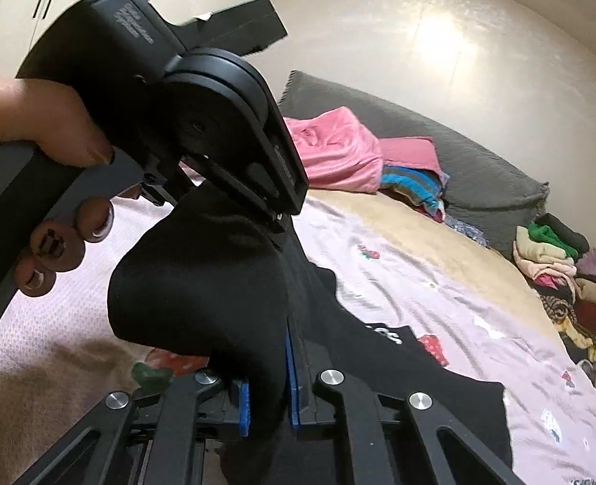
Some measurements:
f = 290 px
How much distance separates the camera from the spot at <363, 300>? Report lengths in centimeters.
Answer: Around 38.5 cm
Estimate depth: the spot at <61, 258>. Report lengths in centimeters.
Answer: Around 7.1 cm
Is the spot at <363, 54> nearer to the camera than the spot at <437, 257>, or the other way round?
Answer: The spot at <437, 257>
